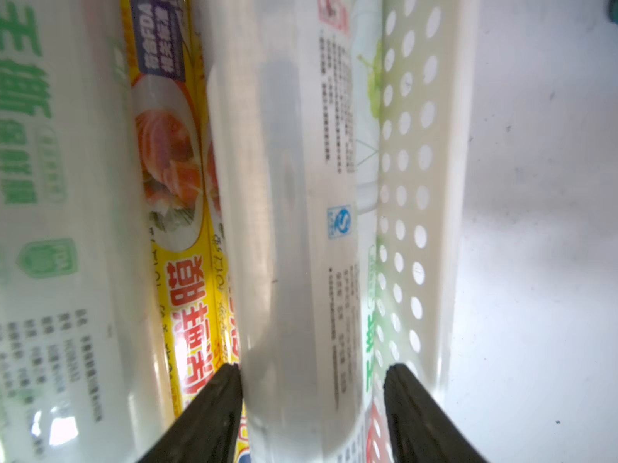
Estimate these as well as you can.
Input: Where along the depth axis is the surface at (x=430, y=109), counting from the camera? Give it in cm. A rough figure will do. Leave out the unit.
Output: 10
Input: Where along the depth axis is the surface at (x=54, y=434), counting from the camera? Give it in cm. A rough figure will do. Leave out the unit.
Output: 8
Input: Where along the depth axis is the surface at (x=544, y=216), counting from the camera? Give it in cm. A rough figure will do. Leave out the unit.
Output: 19
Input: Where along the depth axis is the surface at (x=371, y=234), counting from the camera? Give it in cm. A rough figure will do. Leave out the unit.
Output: 13
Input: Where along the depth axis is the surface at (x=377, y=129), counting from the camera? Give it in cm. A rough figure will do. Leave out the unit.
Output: 12
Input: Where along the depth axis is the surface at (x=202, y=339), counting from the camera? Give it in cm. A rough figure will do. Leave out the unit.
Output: 13
